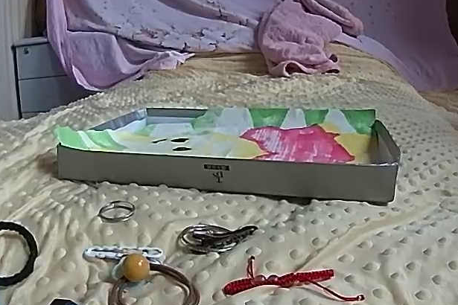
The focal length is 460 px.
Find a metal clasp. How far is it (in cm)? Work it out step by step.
Pixel: (214, 237)
Edges: (178, 239), (246, 239)
Size in the image = 246 - 178 = 68 px
Physical size: about 5.0 cm
Depth = focal length * physical size / size in the image = 460 * 5.0 / 68 = 33.8 cm
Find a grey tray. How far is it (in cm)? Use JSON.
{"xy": [229, 178], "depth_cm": 41.3}
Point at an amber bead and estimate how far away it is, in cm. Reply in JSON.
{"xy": [135, 268], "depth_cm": 27.4}
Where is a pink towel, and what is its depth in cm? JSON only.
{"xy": [307, 33], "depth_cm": 139.8}
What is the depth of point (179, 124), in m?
0.65
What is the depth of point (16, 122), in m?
0.68
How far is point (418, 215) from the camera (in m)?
0.38
